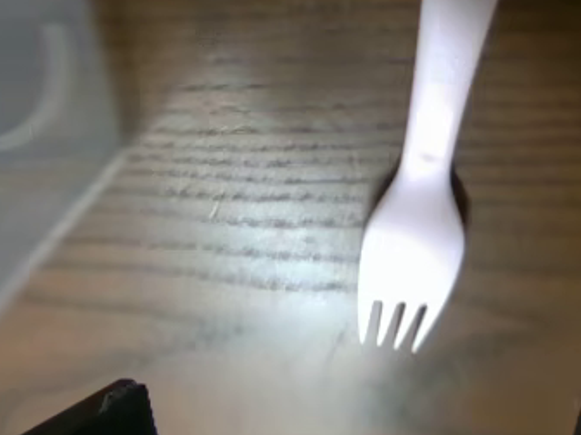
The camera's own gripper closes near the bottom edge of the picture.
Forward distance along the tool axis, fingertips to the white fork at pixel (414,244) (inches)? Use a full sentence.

Only counting the approach direction, the white fork at pixel (414,244) is forward of the fingertip plane by 2.1 inches.

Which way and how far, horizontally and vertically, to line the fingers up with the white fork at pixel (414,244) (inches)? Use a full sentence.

The in-plane displacement between the gripper axis and the white fork at pixel (414,244) amounts to 0.6 inches to the right and 0.4 inches up.

